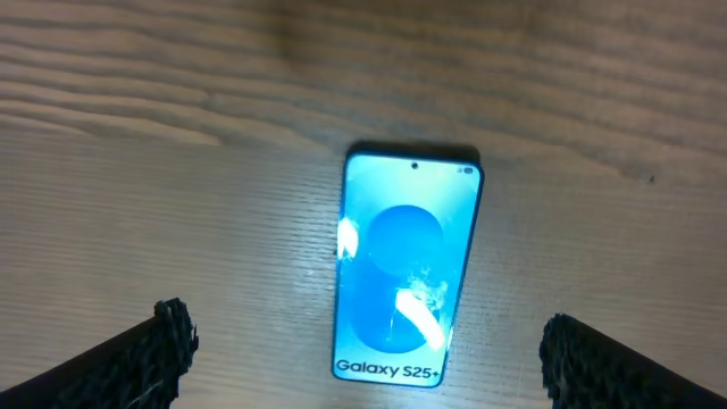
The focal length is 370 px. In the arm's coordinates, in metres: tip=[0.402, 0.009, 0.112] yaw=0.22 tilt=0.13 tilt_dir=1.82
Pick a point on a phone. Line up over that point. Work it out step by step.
Phone: pixel (410, 197)
Spot straight below the gripper: (365, 198)
Error right in the picture ≈ 0.025 m
Error up in the picture ≈ 0.003 m
Picture right, in the arm's axes = (cos(yaw), sin(yaw)) = (cos(0.22), sin(0.22)) = (0.976, 0.218)
Picture up, in the arm's axes = (-sin(yaw), cos(yaw)) = (-0.218, 0.976)
Move = error right × picture right + error up × picture up = 0.025 × (0.976, 0.218) + 0.003 × (-0.218, 0.976) = (0.024, 0.008) m
Target = tip + move = (0.402, 0.009) + (0.024, 0.008) = (0.426, 0.017) m
Distance to move = √(0.024² + 0.008²) = 0.025 m
Lined up before moving (within 0.02 m)? 0.025 ≥ 0.02, so no
